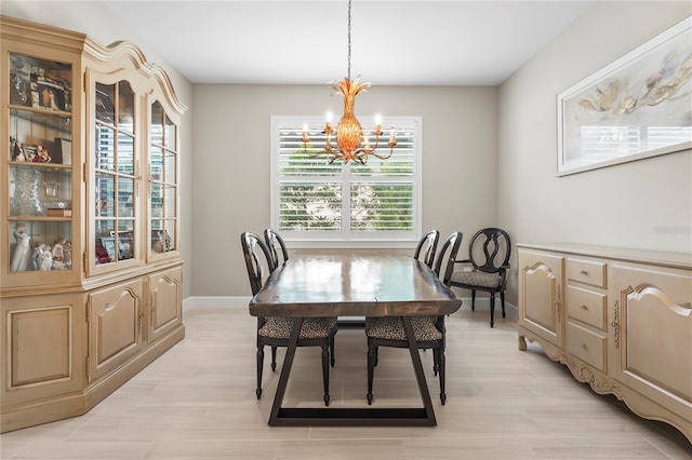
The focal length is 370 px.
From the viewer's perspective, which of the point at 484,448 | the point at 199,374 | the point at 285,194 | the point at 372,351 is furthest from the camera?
the point at 285,194

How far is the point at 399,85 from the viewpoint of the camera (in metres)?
4.48

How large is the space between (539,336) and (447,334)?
87cm

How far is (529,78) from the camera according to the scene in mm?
3820

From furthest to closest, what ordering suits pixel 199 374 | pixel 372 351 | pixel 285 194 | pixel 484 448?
pixel 285 194
pixel 199 374
pixel 372 351
pixel 484 448

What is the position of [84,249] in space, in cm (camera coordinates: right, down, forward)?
(-148, 11, 210)

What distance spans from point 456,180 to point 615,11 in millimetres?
2221

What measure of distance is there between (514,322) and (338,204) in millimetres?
2350

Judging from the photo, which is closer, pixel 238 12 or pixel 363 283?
pixel 363 283

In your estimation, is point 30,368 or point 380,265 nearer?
point 30,368

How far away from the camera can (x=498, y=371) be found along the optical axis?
8.55 ft

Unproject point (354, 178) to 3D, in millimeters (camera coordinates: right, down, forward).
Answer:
(99, -629, 4551)

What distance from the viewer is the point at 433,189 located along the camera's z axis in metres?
4.54

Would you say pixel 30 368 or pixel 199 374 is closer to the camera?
pixel 30 368

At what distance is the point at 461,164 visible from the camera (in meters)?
4.55

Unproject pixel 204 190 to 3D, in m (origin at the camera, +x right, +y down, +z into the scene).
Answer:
(-1.70, -0.48, 4.48)

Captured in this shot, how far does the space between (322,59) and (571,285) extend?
3018 millimetres

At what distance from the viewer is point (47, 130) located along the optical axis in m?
2.05

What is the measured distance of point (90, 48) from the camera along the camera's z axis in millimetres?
2094

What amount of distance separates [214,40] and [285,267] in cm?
230

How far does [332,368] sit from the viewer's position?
264 centimetres

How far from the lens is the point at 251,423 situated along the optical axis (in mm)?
1941

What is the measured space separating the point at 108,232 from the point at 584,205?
346 centimetres
